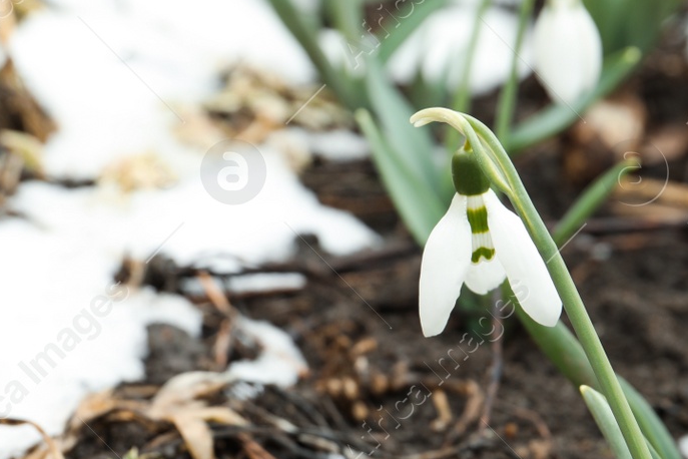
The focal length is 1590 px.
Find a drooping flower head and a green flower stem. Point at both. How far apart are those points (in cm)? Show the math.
Drooping flower head: pixel (482, 253), depth ≈ 27.3 cm
Green flower stem: pixel (591, 344), depth ≈ 27.6 cm
Difference in the image plane ≈ 2.5 cm
Depth difference = 27.6 − 27.3 = 0.3 cm
Straight-line distance = √(difference in the image plane² + depth difference²) = √(2.5² + 0.3²) = 2.5 cm
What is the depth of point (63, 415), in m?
0.397
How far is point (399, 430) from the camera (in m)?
0.414
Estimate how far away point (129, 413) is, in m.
0.390
